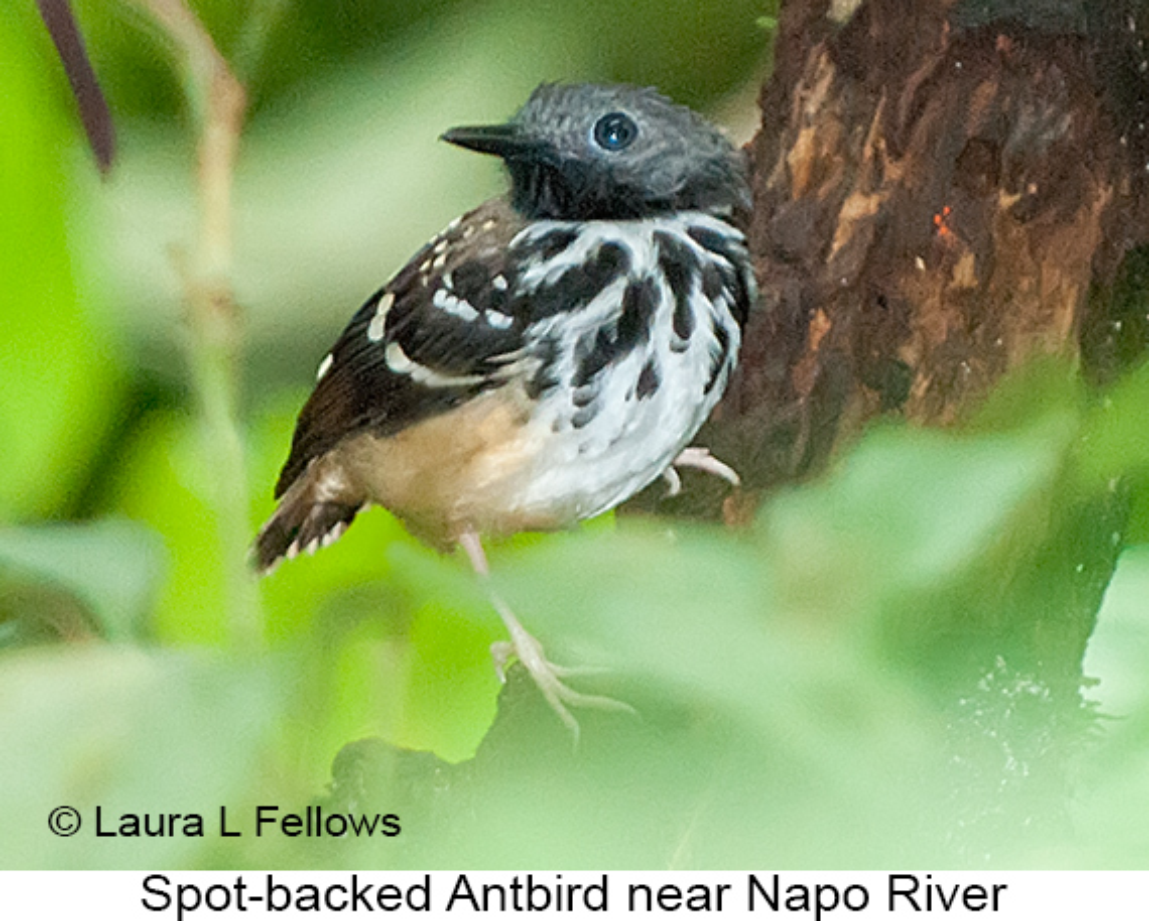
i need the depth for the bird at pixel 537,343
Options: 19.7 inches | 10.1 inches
10.1 inches
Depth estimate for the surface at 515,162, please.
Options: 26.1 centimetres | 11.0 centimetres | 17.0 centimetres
26.1 centimetres
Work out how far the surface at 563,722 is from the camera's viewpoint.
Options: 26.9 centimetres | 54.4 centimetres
26.9 centimetres
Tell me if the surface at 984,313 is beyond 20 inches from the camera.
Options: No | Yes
No
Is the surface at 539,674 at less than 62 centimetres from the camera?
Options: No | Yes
Yes
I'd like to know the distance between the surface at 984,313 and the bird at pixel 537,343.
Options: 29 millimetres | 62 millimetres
62 millimetres
